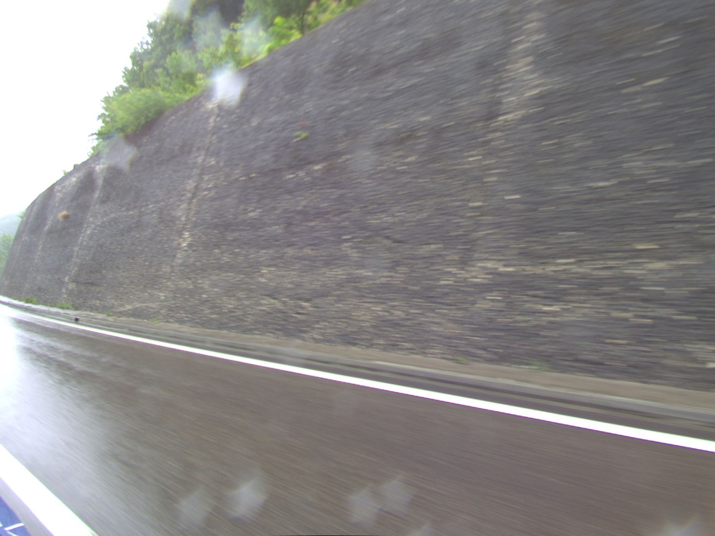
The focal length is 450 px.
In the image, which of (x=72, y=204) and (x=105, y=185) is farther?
(x=72, y=204)

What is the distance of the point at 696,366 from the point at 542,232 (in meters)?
2.42

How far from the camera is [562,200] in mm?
6685

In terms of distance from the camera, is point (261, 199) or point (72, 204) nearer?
point (261, 199)

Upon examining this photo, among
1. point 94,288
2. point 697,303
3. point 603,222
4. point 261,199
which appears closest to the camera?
point 697,303

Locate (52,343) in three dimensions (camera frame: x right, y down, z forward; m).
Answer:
(-7.13, 1.72, 10.03)

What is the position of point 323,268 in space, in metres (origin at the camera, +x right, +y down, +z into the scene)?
(-0.72, 0.01, 9.25)

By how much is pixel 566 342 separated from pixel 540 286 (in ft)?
2.75

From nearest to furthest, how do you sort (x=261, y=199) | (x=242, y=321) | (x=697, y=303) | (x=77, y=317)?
1. (x=697, y=303)
2. (x=242, y=321)
3. (x=261, y=199)
4. (x=77, y=317)

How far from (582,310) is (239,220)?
8.55m

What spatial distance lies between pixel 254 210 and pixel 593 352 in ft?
27.3

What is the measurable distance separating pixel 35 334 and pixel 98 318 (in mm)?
3679

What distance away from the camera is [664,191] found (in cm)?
595

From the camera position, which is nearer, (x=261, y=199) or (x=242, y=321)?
(x=242, y=321)

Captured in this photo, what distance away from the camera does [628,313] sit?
5787mm

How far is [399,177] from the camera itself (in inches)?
342

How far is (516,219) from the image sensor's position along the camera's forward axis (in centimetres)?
707

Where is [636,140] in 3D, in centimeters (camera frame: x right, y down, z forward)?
(374, -167, 625)

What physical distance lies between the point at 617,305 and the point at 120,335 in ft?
36.7

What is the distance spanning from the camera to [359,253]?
8749 millimetres

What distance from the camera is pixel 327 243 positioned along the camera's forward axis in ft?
31.0

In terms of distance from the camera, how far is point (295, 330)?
30.6 feet

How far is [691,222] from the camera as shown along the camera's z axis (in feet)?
18.7
